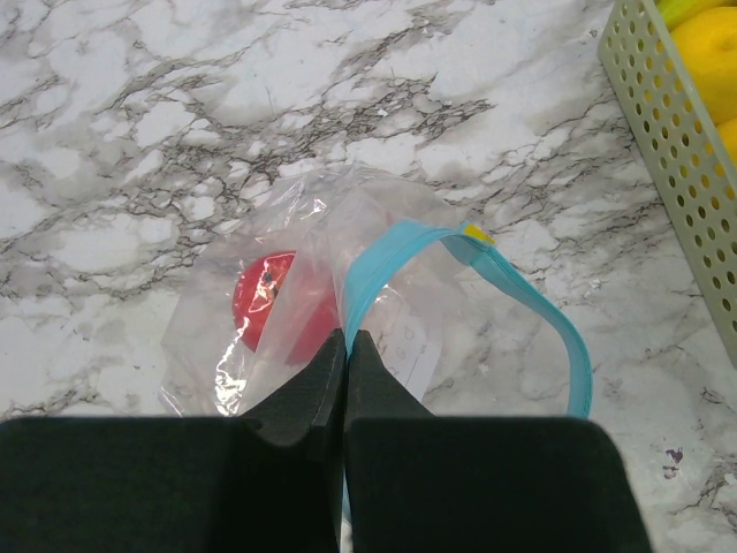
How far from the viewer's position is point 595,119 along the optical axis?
0.351 metres

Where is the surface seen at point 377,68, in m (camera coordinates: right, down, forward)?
(0.004, -0.185, 0.389)

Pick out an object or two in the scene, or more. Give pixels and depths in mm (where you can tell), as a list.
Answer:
- blue zipper (397, 248)
- marble bench (138, 104): 416 mm
- clear bag (380, 230)
- red apple (282, 305)

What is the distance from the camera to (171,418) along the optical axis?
33 mm

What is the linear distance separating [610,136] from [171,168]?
36.5 centimetres

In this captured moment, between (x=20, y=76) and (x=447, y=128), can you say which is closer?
(x=447, y=128)

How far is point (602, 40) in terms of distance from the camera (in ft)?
1.114

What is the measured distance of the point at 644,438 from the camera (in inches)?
11.68

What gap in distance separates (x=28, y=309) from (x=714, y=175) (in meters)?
0.517

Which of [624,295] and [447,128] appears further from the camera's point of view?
[447,128]

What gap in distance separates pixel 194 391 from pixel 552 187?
12.45 inches

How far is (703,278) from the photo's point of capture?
1.000ft

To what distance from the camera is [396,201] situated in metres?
0.355

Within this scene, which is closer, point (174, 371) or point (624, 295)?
point (624, 295)

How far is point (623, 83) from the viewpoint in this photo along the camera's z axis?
328 mm

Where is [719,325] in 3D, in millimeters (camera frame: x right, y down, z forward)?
(233, 29, 300)

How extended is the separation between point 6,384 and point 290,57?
370 mm

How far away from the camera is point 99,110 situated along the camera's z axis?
1.381 ft
